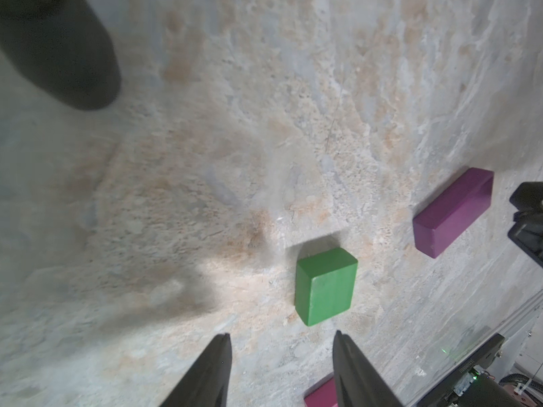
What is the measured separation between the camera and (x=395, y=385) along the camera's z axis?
237 mm

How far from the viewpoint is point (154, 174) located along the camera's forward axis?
74 mm

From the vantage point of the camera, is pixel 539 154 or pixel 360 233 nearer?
pixel 360 233

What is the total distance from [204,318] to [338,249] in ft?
0.239

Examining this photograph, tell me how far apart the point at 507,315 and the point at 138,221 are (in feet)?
1.821

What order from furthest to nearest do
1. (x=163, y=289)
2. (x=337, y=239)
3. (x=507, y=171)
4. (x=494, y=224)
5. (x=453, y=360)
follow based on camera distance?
(x=453, y=360) > (x=494, y=224) > (x=507, y=171) > (x=337, y=239) > (x=163, y=289)

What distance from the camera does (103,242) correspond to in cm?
7.5

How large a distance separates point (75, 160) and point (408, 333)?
26.2 centimetres

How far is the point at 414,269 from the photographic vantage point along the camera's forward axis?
6.52 inches

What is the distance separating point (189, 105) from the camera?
2.83 inches

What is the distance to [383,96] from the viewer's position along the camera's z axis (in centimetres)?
10.0

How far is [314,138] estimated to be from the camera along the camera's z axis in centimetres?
9.4

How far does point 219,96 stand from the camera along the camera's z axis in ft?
0.244

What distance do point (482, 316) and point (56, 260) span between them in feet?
1.457

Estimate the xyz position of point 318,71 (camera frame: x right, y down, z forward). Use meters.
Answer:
(0.018, -0.045, 0.085)

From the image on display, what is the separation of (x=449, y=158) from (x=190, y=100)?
149 millimetres

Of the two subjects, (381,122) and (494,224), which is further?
(494,224)

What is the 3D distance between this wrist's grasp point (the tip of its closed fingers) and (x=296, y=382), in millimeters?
84

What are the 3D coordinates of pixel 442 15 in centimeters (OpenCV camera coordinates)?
(7.5, -7.6, 9.8)

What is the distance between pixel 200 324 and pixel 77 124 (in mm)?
82

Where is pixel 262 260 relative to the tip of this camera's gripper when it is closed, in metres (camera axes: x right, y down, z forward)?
(-0.009, -0.029, 0.011)

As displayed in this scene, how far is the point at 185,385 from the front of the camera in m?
0.064

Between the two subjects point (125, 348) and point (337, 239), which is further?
point (337, 239)

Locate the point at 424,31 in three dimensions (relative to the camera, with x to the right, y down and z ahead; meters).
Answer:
(0.066, -0.069, 0.098)

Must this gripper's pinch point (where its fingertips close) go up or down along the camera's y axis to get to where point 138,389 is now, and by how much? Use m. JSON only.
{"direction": "down", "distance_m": 0.022}

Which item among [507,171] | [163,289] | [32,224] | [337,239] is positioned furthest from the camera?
[507,171]

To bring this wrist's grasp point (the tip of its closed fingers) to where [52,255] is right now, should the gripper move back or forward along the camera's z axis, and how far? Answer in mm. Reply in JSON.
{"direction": "back", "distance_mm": 22}
